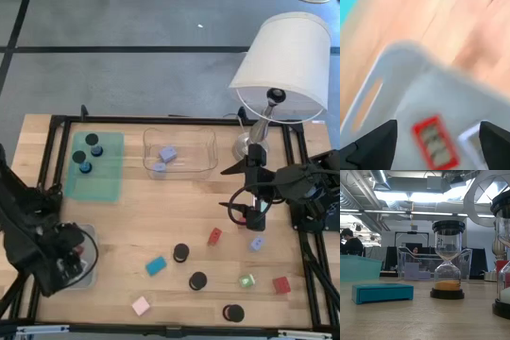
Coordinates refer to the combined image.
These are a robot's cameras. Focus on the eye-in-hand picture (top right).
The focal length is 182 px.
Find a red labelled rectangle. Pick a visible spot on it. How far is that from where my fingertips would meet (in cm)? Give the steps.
Where the fingertips would meet: pixel (437, 128), depth ≈ 11.0 cm
Red labelled rectangle: pixel (432, 145), depth ≈ 21.6 cm
Forward = object depth - fingertip depth = 21.6 - 11.0 = 10.6 cm
Right of the fingertips ≈ 0.4 cm
Down from the fingertips ≈ 3.8 cm
Distance = √(forward² + right² + down²) = √(10.6² + 0.4² + 3.8²) = 11.3 cm
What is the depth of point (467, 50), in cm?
21.9
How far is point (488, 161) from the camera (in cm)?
9.3
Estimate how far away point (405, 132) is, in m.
0.224
